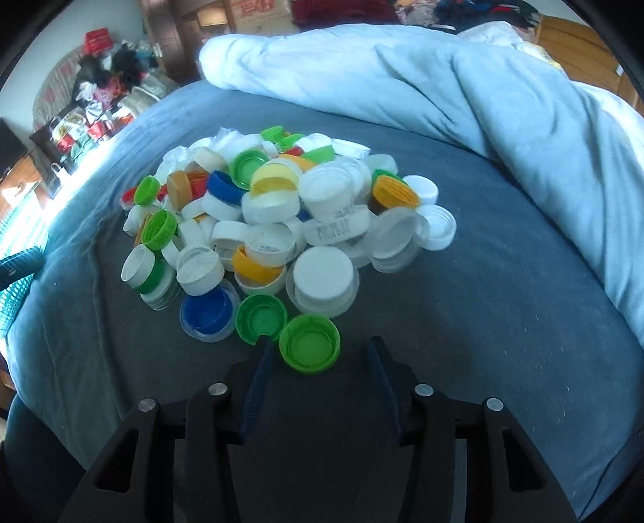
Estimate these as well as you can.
At which pixel can you see a bed, and how far away, in mm?
[503, 322], 111 mm

I'm trying to tell which is farther from the camera, pixel [226, 135] or pixel [295, 486].
Looks like pixel [226, 135].

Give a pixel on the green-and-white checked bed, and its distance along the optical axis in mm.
I can't spot any green-and-white checked bed.

Looking at this photo, is pixel [411, 163] or the light-green cap located at [310, 348] farther from where the picture was taken?
It's pixel [411, 163].

Next: depth of pixel [363, 255] minus depth of pixel [352, 394].
27 mm.

